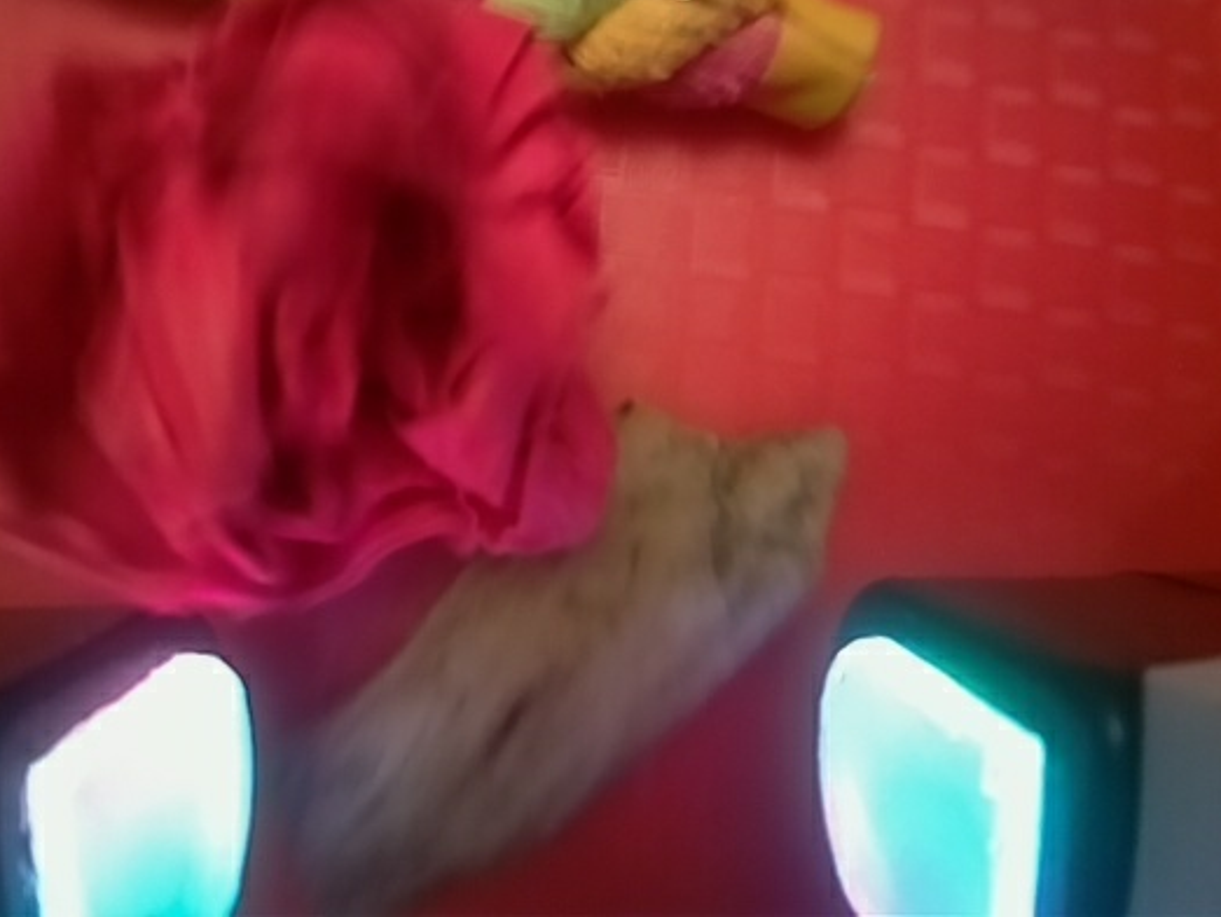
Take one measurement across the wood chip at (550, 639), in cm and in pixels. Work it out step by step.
Real size: about 2.3 cm
Endpoints: (478, 564), (650, 743)
Apparent size = sqrt((650 - 478)^2 + (743 - 564)^2) = 248 px
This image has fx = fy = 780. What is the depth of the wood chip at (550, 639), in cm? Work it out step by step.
Distance from the camera = focal length * real size / apparent size = 780 * 2.3 / 248 = 7.2 cm
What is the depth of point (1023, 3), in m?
0.083
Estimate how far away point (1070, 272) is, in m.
0.082
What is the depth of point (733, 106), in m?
0.082
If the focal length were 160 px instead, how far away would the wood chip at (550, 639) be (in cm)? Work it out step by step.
Distance from the camera = focal length * real size / apparent size = 160 * 2.3 / 248 = 1.5 cm
